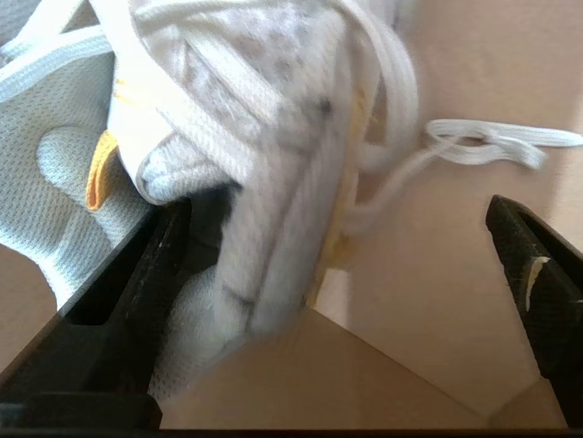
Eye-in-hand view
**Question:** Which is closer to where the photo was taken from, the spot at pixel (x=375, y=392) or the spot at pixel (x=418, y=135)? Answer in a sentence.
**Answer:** It's the spot at pixel (x=418, y=135).

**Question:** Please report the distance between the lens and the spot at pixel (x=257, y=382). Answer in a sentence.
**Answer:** It's roughly 0.161 m from the lens.

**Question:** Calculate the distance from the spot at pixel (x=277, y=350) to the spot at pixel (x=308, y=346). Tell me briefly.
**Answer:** About 0.017 m.

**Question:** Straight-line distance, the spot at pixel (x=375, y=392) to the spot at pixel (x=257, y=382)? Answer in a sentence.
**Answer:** It comes to 0.060 m.

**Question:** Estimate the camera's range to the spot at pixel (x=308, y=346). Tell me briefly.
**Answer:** Roughly 0.185 m.

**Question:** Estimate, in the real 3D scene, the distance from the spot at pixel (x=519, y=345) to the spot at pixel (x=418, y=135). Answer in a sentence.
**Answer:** They're about 0.114 m apart.

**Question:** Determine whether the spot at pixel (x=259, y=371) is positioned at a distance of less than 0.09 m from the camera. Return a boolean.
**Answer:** false

